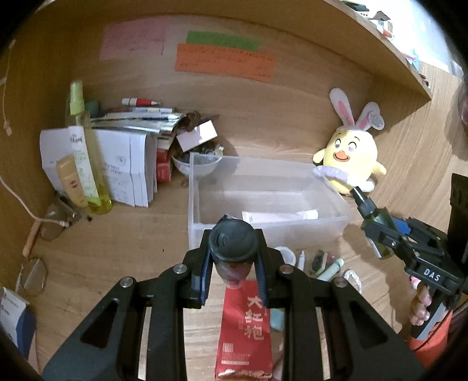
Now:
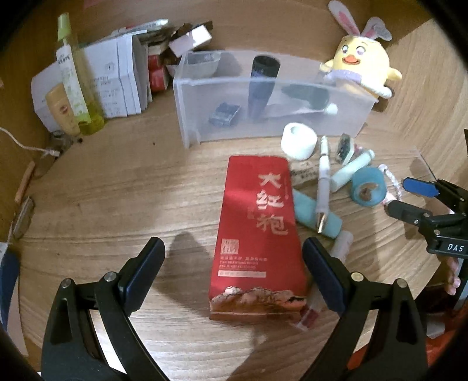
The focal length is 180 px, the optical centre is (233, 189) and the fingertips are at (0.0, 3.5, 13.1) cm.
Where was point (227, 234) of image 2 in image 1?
[226, 339]
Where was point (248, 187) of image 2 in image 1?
[239, 306]
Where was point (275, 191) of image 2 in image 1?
[258, 310]
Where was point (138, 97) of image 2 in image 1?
[146, 193]
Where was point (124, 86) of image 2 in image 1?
[134, 182]
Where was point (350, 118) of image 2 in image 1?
[329, 226]
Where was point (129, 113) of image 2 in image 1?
[136, 204]
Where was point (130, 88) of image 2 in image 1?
[140, 185]
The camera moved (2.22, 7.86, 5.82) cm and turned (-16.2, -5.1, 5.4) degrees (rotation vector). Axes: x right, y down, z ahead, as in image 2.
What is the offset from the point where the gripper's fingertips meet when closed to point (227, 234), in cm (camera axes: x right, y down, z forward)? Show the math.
Same point in image 1: (226, 339)
Lens distortion: too large to triangulate
Depth by eye ~ 11.0 cm
Right of the camera = (x - centre x) * depth / focal length = (227 - 233) * 11.0 / 180 = -0.4 cm
Down from the camera = (y - centre y) * depth / focal length = (234 - 189) * 11.0 / 180 = 2.8 cm
Offset = (right, down, depth) - fingertips = (-0.4, 2.8, 11.0) - (0.0, 3.5, 13.1) = (-0.4, -0.7, -2.1) cm
Between the fingers? maybe
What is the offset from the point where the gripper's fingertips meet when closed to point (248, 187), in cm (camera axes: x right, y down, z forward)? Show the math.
Same point in image 1: (239, 306)
Lens distortion: too large to triangulate
Depth by eye ~ 13.9 cm
Right of the camera = (x - centre x) * depth / focal length = (248 - 233) * 13.9 / 180 = 1.2 cm
Down from the camera = (y - centre y) * depth / focal length = (187 - 189) * 13.9 / 180 = -0.2 cm
Offset = (right, down, depth) - fingertips = (1.2, -0.2, 13.9) - (0.0, 3.5, 13.1) = (1.2, -3.7, 0.8) cm
Between the fingers? no
